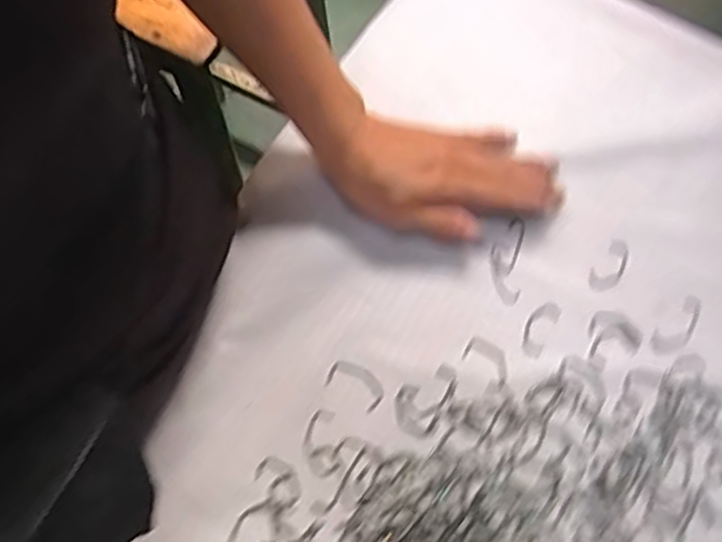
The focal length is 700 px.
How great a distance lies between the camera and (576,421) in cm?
43.3

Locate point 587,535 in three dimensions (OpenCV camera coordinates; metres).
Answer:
(0.135, 0.157, 0.409)

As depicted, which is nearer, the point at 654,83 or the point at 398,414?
the point at 398,414

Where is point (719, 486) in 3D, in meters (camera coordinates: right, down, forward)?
(0.219, 0.132, 0.418)

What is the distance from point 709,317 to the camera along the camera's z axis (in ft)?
1.484

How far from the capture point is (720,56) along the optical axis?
0.530m

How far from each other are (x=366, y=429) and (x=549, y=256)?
17.0cm

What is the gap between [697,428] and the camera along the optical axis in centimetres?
43.0

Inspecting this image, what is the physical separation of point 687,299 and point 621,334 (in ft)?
0.174

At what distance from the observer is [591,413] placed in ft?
1.427

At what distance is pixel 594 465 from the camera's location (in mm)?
424

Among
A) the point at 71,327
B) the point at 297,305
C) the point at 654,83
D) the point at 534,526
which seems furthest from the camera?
the point at 654,83

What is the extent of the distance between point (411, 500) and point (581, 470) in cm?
10.7

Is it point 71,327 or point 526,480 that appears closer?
point 71,327

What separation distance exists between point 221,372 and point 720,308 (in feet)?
1.076

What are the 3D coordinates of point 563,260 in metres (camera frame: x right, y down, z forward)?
(0.138, -0.007, 0.469)

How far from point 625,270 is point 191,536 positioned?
32.3 centimetres

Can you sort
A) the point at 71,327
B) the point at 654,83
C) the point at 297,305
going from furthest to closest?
1. the point at 654,83
2. the point at 297,305
3. the point at 71,327

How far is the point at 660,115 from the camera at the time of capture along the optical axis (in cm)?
52.8

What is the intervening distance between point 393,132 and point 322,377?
16.3 cm

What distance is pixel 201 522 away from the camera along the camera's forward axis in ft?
1.347

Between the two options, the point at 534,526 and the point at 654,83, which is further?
the point at 654,83

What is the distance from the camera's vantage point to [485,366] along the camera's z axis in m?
0.444
